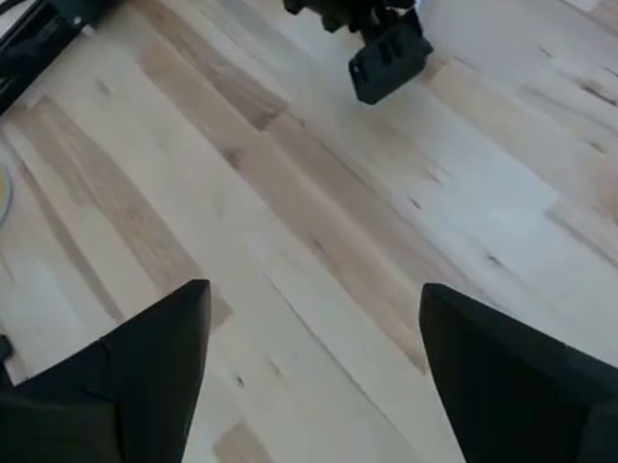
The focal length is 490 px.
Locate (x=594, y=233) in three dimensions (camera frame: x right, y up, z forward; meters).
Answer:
(0.213, -0.001, 0.381)

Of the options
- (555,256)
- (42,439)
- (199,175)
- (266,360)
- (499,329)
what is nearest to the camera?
(42,439)

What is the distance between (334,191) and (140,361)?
15.09 inches

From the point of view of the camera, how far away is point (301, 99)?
475 mm

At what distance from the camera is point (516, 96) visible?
1.382ft

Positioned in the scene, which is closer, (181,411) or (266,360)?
(181,411)

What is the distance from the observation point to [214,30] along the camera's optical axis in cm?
52.3

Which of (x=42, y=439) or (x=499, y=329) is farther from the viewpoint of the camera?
(x=499, y=329)

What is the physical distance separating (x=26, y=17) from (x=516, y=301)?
0.65m

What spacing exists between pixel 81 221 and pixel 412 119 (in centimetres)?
35.7

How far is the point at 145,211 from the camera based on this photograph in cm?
49.1

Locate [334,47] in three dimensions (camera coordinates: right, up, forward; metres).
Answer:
(0.024, 0.182, 0.479)

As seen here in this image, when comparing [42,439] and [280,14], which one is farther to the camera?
[280,14]

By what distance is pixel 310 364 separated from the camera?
41.2cm

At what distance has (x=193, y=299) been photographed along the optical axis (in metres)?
0.09

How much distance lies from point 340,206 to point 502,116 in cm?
15.5

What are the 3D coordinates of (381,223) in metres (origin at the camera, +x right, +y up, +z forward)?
(0.061, 0.007, 0.425)

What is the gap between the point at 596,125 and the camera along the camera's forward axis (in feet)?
1.31

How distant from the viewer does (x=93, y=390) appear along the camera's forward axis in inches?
2.34

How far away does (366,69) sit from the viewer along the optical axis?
0.36m

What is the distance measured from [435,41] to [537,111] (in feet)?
0.37

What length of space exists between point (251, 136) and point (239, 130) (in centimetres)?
1.6

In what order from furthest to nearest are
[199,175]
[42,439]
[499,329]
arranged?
1. [199,175]
2. [499,329]
3. [42,439]
